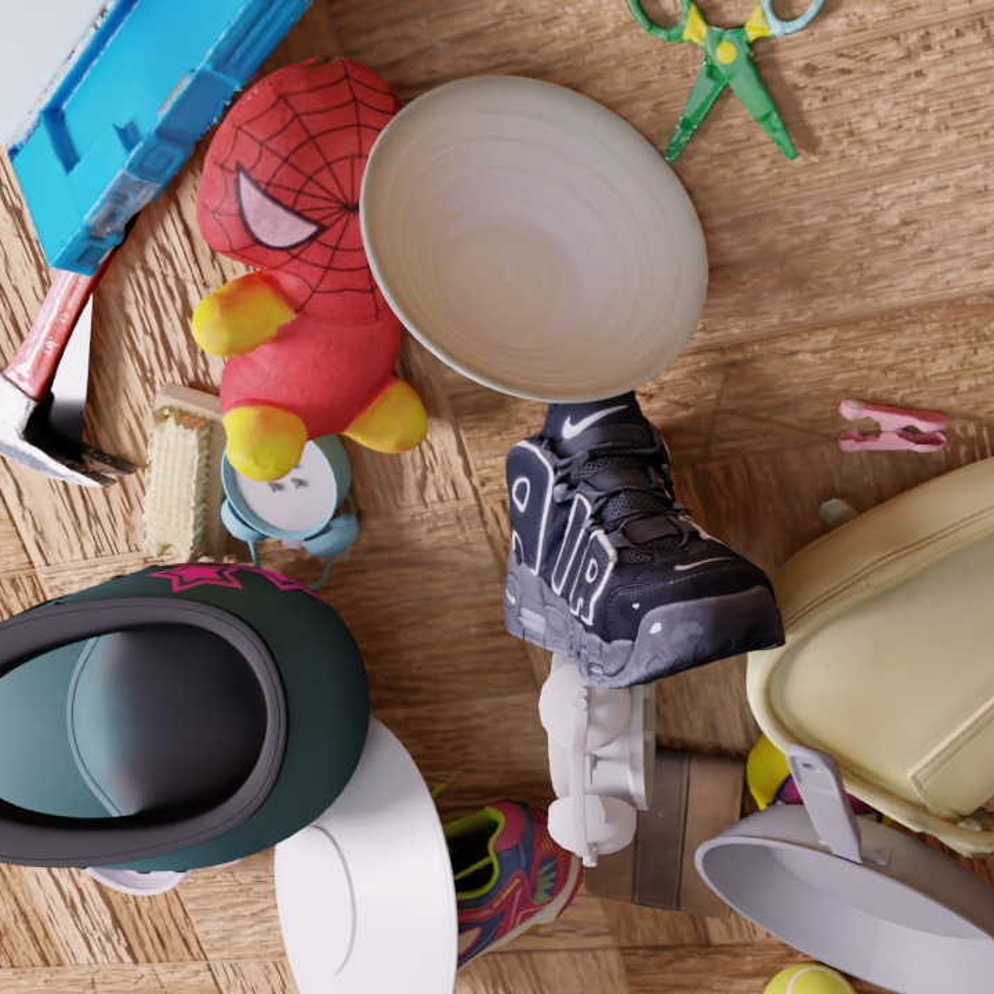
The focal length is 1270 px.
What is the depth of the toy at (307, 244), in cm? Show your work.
Edges: (264, 77), (297, 465)
Real size ≈ 20.3 cm
Size in the image = √((297 − 264)² + (465 − 77)²) = 389 px
Distance = focal length × real size ÷ size in the image = 1270 × 20.3 ÷ 389 = 66.3 cm
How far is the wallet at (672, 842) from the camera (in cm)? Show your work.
Edges: (678, 750), (654, 909)
Real size ≈ 10.1 cm
Size in the image = √((678 − 654)² + (909 − 750)²) = 161 px
Distance = focal length × real size ÷ size in the image = 1270 × 10.1 ÷ 161 = 79.7 cm
